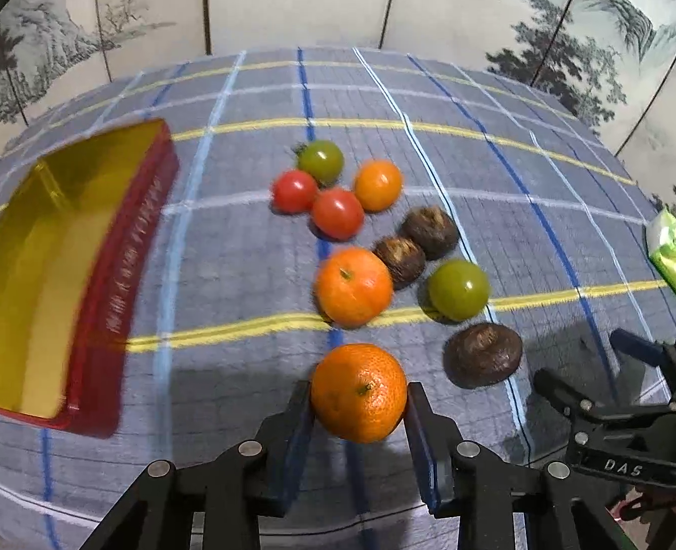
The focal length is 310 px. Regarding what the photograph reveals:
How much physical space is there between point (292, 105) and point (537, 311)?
31.8cm

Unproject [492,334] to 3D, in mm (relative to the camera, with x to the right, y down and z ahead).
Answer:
(84, 31, 151)

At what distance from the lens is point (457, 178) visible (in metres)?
0.26

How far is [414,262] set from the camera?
17.9 centimetres

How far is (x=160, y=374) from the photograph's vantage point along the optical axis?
14.6 centimetres

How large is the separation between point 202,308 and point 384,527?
155 mm

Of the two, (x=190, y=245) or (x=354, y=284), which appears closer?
(x=354, y=284)

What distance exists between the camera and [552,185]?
11.37 inches

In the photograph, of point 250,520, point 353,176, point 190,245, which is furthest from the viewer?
point 353,176

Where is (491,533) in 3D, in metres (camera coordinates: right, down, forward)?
(0.030, 0.050, 0.039)

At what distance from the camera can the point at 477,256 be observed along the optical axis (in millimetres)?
211

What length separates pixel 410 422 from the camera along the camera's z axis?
96mm

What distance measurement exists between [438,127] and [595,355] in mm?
284

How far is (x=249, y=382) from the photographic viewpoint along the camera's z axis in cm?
14.8

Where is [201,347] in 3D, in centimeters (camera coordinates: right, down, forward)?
(-7.7, 3.9, 15.7)

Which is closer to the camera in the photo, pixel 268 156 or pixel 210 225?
pixel 210 225

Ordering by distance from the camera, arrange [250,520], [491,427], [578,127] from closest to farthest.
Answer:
[250,520]
[491,427]
[578,127]

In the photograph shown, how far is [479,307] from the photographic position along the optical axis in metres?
0.16

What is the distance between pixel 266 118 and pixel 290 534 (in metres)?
0.35

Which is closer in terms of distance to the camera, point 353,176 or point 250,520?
point 250,520

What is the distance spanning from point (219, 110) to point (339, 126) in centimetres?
14.4

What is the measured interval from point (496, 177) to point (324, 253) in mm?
204

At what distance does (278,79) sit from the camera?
0.36 meters
